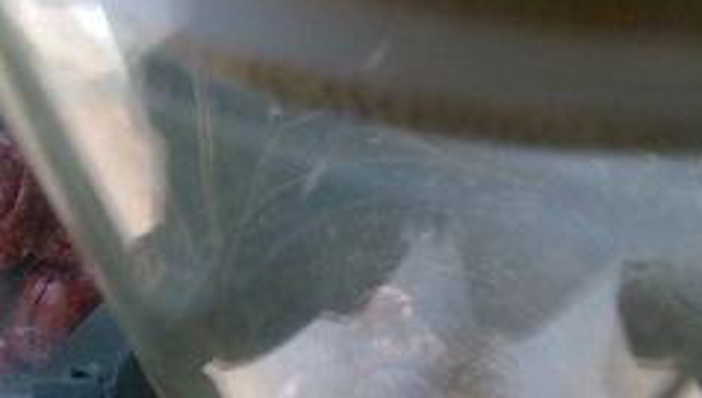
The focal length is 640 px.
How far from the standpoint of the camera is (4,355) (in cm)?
15.4

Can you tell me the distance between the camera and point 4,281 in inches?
5.55

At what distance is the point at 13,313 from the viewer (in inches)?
5.75

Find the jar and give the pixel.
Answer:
(435, 346)

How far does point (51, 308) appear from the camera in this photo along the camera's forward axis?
0.143 m

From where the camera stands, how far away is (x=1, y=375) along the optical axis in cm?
16.0
